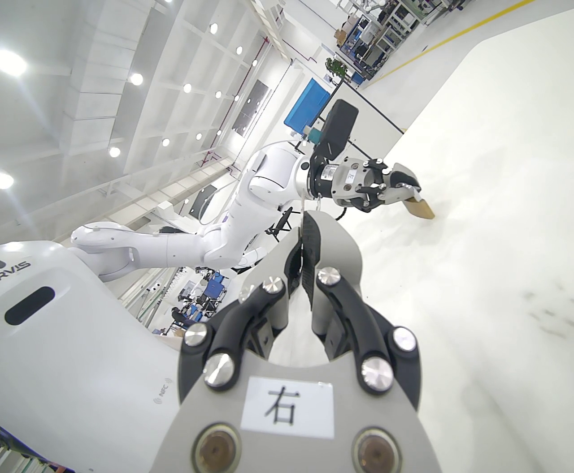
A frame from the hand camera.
In the real scene, the surface at (477, 130) and the surface at (92, 393) are separated by 66.6cm, point to point.
The camera sees the surface at (395, 436) at a depth of 4.4cm.
Looking through the camera, the surface at (477, 130) is about 30.9cm away.
In the real scene, the surface at (376, 174) and the surface at (510, 98) are separated by 20.8cm, point to point.
